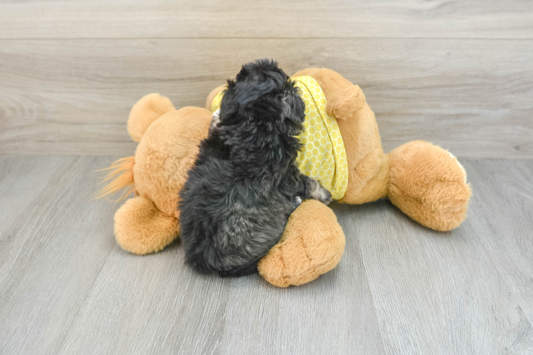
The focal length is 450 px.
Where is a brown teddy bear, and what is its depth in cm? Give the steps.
Position in the image: (310, 220)
Edge pixels: (106, 177), (468, 185)
Size in pixels = √((468 - 106)² + (185 - 177)²) = 362 px
Real size ≈ 46.0 cm
Depth = focal length · real size / size in pixels = 450 · 46.0 / 362 = 57.2 cm
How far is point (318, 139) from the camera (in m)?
0.547
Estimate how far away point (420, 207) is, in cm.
59.2
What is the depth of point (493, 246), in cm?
58.0
